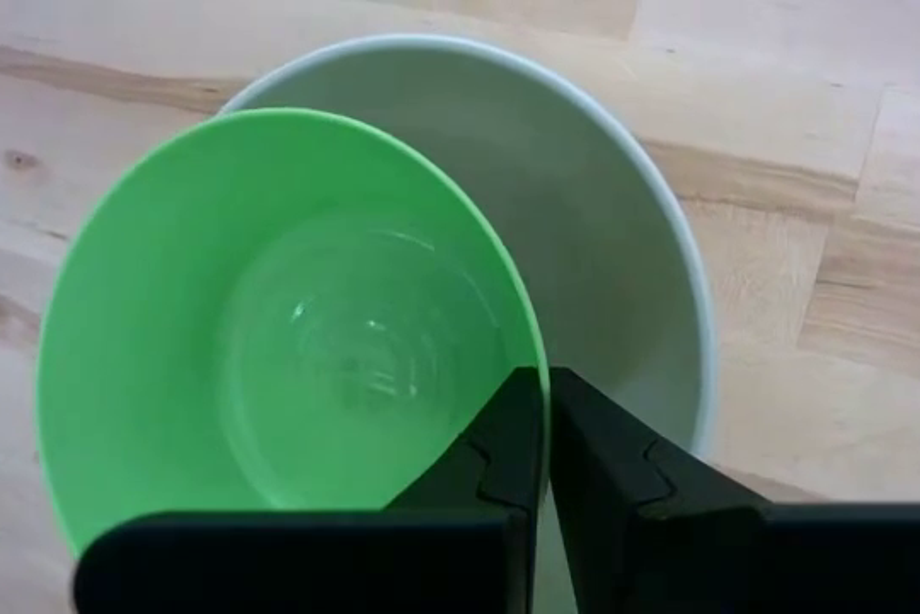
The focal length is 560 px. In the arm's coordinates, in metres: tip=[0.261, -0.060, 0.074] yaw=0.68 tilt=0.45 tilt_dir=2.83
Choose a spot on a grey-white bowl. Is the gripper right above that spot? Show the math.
Grey-white bowl: pixel (641, 256)
Spot straight below the gripper: (595, 361)
Error right in the picture ≈ 0.016 m
Error up in the picture ≈ 0.036 m
Picture right, in the arm's axes = (cos(yaw), sin(yaw)) = (cos(0.68), sin(0.68)) = (0.778, 0.629)
Picture up, in the arm's axes = (-sin(yaw), cos(yaw)) = (-0.629, 0.778)
Move = error right × picture right + error up × picture up = 0.016 × (0.778, 0.629) + 0.036 × (-0.629, 0.778) = (-0.010, 0.038) m
New position = tip + move = (0.261, -0.060) + (-0.010, 0.038) = (0.251, -0.022) m
Length of the move = √((-0.010)² + 0.038²) = 0.039 m
Lined up (within 0.02 m)? 0.039 ≥ 0.02, so no
